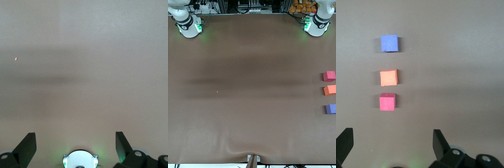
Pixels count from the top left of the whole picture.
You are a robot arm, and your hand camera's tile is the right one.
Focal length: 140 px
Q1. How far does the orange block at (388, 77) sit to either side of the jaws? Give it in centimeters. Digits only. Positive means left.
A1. +4.4

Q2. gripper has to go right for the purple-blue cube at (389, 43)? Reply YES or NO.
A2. NO

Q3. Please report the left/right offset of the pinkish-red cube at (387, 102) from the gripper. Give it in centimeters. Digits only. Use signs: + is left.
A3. +4.9

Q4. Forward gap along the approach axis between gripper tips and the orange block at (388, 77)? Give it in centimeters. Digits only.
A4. 37.9

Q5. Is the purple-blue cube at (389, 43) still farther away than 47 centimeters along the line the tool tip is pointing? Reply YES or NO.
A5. NO

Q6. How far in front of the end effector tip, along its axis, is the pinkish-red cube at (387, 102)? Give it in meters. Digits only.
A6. 0.396

